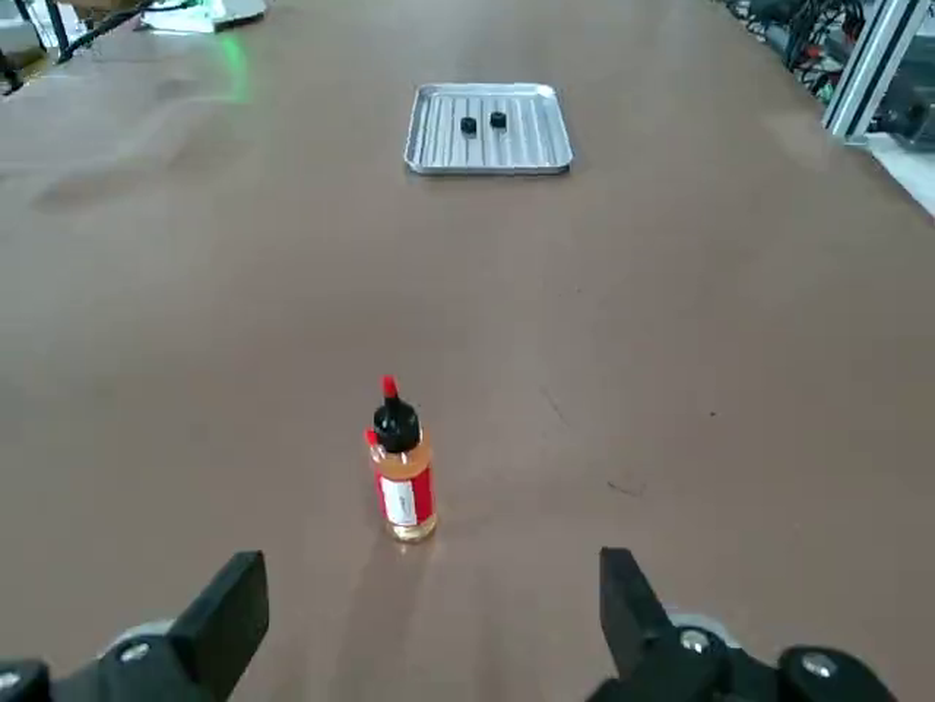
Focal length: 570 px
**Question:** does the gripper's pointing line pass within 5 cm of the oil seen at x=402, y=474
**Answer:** Yes

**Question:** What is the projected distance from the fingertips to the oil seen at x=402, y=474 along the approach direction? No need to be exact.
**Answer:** The oil seen at x=402, y=474: 13 cm.

